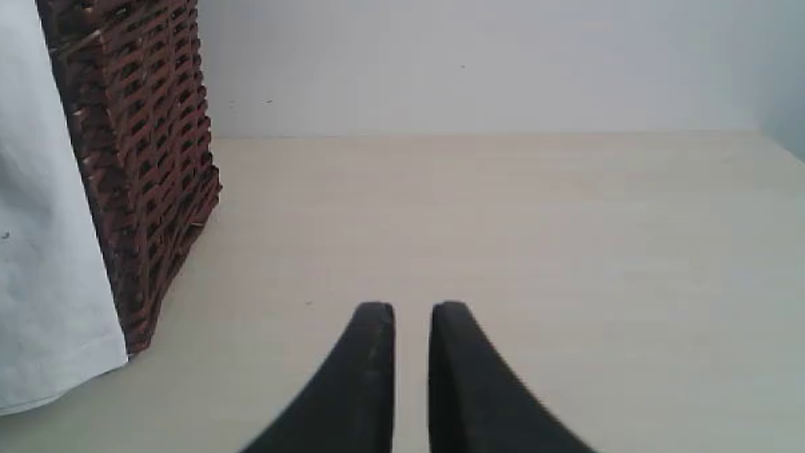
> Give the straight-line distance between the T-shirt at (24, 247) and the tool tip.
25.7 cm
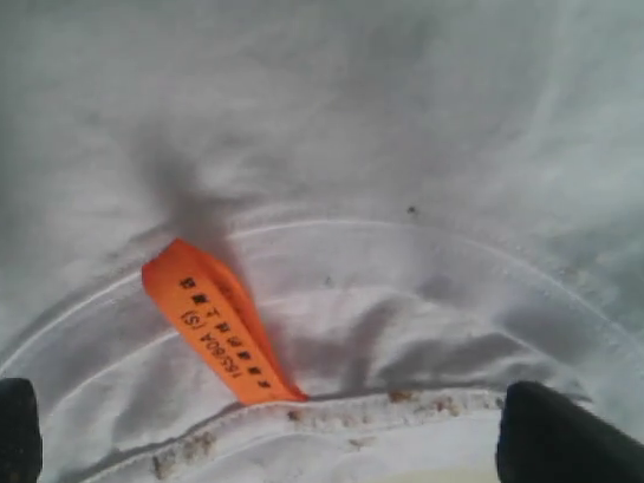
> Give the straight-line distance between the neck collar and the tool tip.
3.3 cm
